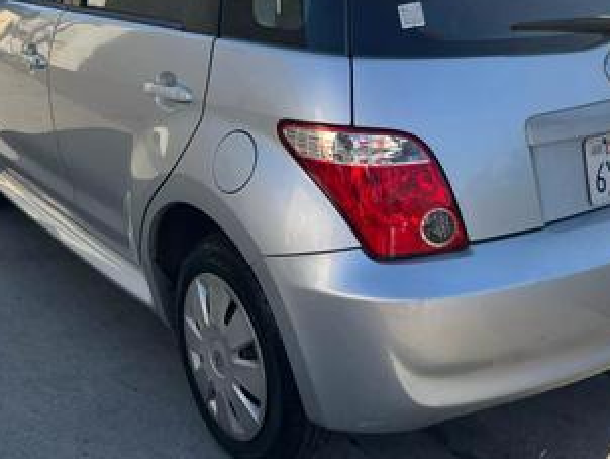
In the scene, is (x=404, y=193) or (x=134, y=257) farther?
(x=134, y=257)

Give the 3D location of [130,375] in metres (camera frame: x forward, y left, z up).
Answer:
(3.82, 0.59, -0.49)

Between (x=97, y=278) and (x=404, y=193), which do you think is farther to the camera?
(x=97, y=278)

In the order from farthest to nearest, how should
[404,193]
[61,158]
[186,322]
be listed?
[61,158] → [186,322] → [404,193]

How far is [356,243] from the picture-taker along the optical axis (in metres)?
2.64

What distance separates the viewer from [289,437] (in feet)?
9.98

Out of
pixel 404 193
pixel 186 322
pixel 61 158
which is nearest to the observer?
pixel 404 193

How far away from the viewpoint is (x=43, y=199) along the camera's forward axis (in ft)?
14.4

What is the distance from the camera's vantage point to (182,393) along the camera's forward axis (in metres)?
3.70

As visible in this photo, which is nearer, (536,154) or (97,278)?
(536,154)

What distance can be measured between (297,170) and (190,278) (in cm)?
66

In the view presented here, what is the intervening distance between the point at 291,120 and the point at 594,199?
81cm

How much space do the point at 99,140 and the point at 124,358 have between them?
785 mm

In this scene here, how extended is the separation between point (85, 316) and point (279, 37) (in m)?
1.83

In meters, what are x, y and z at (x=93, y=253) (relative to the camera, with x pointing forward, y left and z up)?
(3.92, 0.73, -0.08)

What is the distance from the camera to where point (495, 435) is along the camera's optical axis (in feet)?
11.0

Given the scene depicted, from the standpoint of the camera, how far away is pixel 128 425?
3506mm

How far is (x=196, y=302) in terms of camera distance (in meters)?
3.24

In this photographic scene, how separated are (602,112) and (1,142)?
2836 mm

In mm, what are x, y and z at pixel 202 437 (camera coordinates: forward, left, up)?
(3419, 306, -629)

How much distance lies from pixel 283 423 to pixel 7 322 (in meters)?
1.64

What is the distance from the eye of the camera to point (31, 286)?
15.0 feet

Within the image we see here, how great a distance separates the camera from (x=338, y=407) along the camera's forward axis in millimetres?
2782
